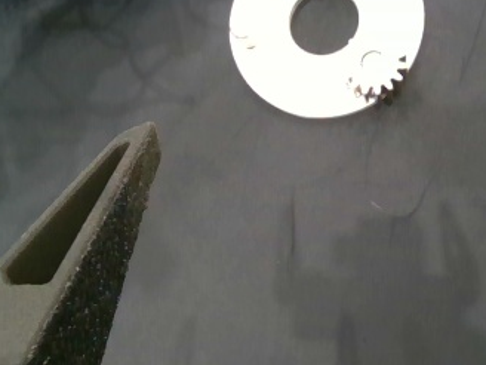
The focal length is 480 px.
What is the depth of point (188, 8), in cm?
36.7
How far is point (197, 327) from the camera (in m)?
0.34
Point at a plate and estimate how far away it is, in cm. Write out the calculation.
Pixel: (264, 40)
Edges: (232, 16), (422, 38)
Span in the image = √((422 − 232)² + (38 − 16)²) = 191 px
Real span ≈ 13.5 cm
Depth = focal length × real span ÷ span in the image = 480 × 13.5 ÷ 191 = 33.9 cm
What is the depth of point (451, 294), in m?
0.31
